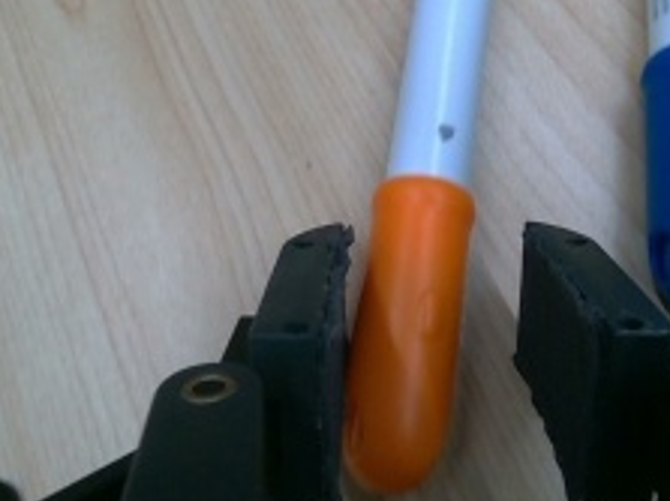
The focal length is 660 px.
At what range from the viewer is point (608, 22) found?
0.131 m

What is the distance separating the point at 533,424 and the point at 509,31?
3.09 inches

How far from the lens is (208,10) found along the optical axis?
0.138 metres

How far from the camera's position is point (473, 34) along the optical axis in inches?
4.64

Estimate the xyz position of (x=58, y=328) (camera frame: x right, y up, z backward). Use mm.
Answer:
(-47, -13, -116)

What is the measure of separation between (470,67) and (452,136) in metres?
0.016

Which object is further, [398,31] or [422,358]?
[398,31]

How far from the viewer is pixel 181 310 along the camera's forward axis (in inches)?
4.55

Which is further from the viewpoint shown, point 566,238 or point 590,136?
point 590,136

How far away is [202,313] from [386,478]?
0.043m

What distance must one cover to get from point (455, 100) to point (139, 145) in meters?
0.060

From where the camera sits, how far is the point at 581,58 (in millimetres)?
128

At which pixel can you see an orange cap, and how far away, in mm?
(416, 322), 84 mm

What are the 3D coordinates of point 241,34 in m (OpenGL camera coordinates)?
(-0.019, 0.045, -0.135)

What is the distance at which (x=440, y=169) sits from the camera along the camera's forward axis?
0.104 meters

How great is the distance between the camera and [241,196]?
12.2cm

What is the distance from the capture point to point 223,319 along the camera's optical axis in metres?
0.114
